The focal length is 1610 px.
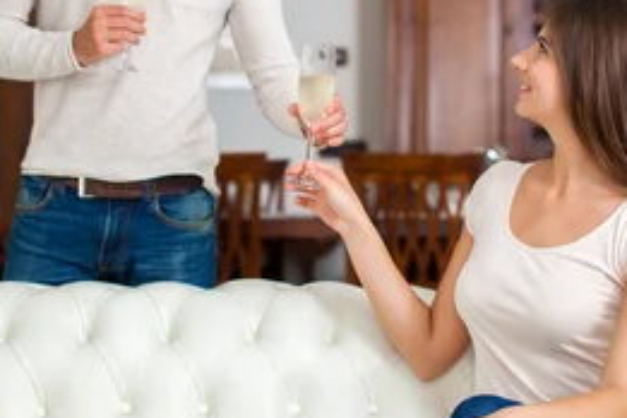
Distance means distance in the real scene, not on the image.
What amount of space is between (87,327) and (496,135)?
3.80m

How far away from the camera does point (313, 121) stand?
228cm

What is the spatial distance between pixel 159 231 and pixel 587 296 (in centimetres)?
80

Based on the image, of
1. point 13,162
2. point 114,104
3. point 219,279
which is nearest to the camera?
point 114,104

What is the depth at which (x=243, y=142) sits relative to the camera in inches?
256

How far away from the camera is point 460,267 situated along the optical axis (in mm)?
2275

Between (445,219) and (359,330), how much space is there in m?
1.81

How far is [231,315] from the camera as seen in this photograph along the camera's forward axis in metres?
2.49

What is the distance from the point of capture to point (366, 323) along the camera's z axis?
2.48m

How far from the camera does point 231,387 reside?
245 cm

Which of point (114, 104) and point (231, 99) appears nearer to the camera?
point (114, 104)

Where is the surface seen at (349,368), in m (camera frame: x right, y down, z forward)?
(0.05, 0.24, 2.45)

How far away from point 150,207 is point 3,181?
398cm

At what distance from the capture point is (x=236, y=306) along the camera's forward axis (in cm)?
251

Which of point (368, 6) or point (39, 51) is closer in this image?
point (39, 51)

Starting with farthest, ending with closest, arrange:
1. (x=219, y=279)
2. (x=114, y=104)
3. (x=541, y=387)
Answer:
(x=219, y=279) → (x=114, y=104) → (x=541, y=387)

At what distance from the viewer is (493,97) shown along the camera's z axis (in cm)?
611

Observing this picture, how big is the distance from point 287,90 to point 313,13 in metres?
3.88

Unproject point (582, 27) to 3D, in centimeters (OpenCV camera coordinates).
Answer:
(36, -24, 213)

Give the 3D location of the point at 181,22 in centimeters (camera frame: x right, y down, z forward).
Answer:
(-21, -30, 258)

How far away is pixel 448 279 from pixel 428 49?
152 inches

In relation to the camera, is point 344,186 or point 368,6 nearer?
point 344,186

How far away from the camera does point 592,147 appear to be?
2.14 m
